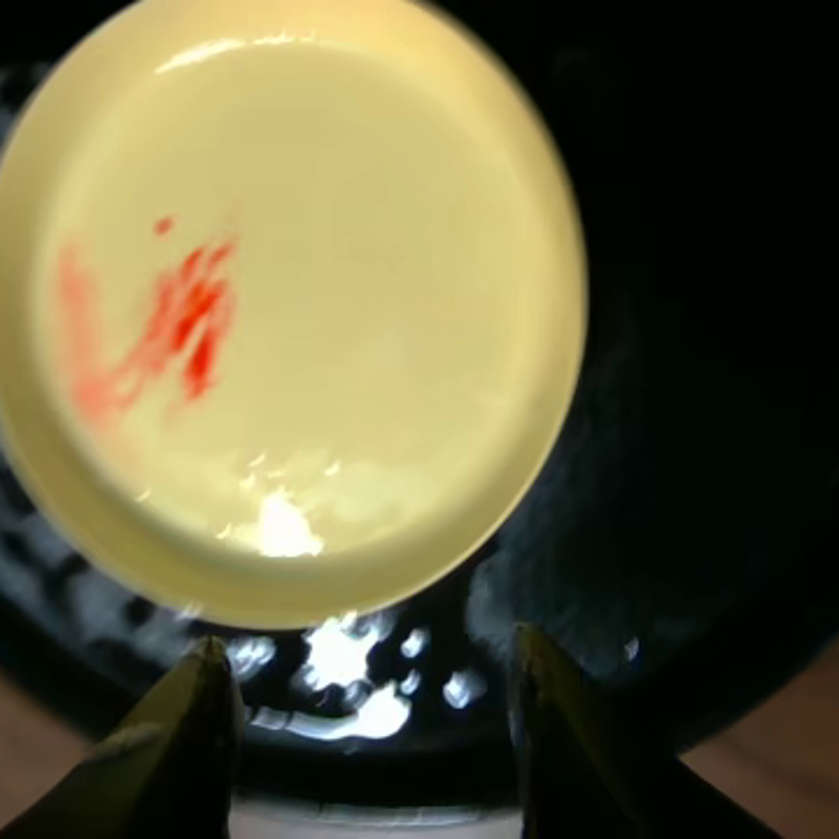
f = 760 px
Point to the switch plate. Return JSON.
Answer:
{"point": null}
Give the pixel coordinates of a yellow plate. Return JSON.
Answer:
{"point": [308, 257]}
Give the pixel coordinates of a black tray. Return JSON.
Answer:
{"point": [823, 350]}
